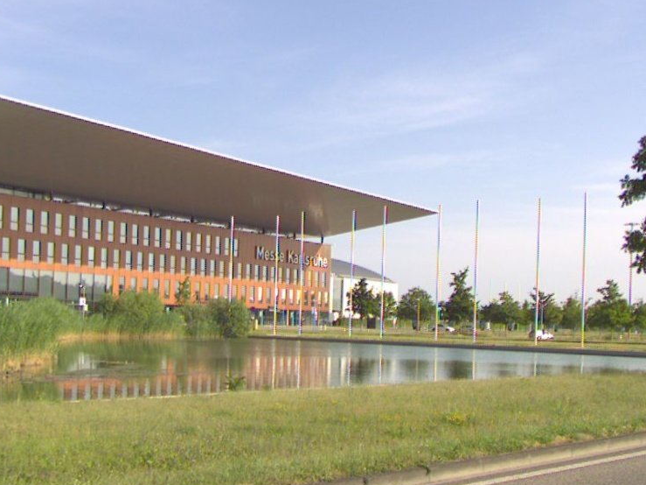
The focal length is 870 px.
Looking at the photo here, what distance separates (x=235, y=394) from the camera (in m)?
18.7

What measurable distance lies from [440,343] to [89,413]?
209 feet

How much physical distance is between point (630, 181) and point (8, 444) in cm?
3310

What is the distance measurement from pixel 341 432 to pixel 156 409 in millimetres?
3872

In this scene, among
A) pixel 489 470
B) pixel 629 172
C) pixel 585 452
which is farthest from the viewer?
pixel 629 172

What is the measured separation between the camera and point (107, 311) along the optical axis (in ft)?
243

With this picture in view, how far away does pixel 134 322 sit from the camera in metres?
74.1

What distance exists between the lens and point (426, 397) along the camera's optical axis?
19990 mm

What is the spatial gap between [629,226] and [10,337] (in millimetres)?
25416

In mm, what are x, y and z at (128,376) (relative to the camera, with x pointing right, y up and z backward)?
(-6079, -4011, -26337)

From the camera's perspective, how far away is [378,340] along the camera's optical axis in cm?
7914

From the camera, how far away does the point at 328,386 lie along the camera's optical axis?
2146 centimetres

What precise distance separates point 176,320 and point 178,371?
1951 inches

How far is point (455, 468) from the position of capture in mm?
9218

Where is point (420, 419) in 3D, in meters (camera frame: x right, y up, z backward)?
(1.68, -3.05, -15.66)

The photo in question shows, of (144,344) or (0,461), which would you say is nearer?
(0,461)

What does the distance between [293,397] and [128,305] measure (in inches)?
2284

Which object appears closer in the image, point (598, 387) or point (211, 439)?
point (211, 439)

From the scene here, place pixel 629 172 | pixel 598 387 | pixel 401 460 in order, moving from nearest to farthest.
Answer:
pixel 401 460 < pixel 598 387 < pixel 629 172

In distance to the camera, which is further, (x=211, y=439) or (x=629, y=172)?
(x=629, y=172)

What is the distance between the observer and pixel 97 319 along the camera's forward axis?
70.2 metres

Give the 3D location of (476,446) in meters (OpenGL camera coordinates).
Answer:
(1.69, -2.21, -9.90)

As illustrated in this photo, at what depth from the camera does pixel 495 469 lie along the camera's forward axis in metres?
9.45
